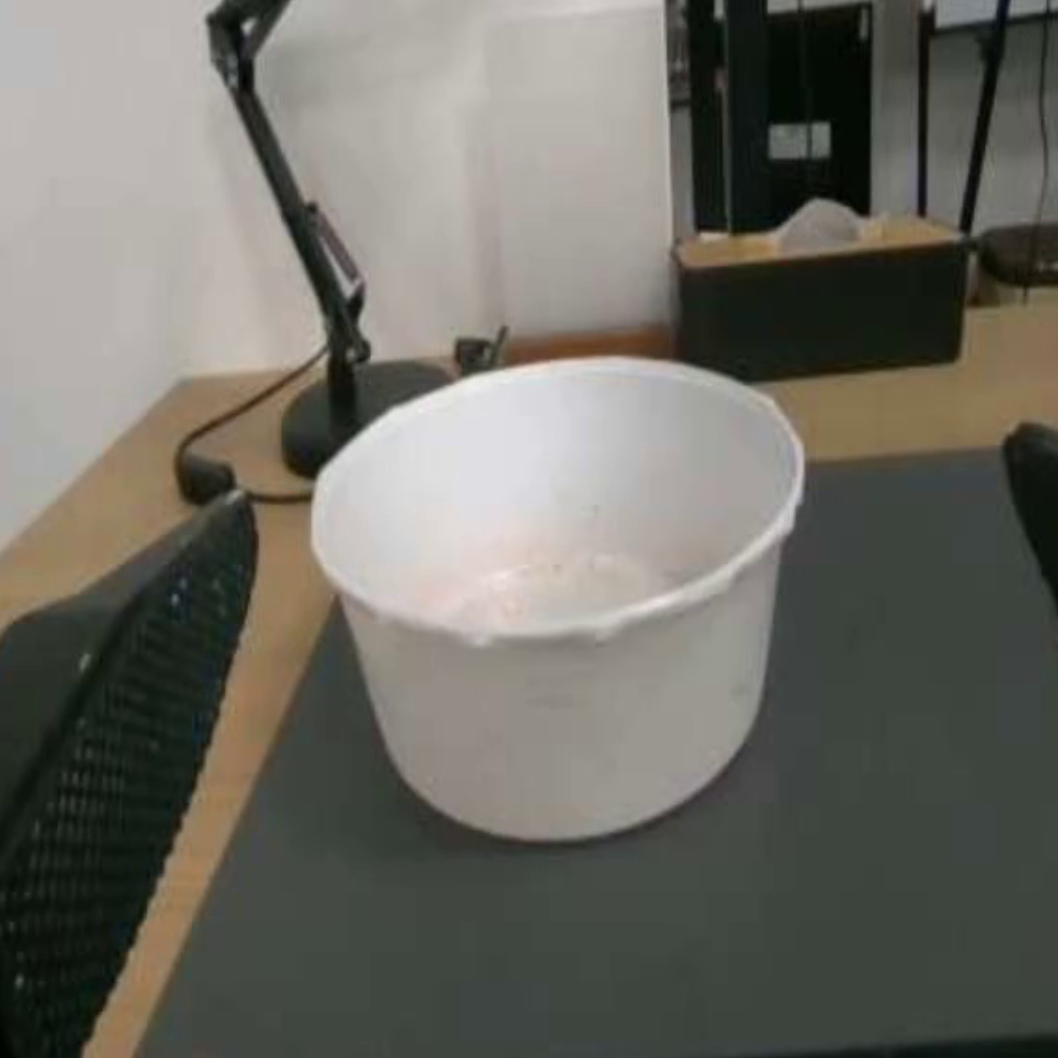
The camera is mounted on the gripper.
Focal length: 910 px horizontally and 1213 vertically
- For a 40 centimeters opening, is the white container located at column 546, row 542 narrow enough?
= Yes.
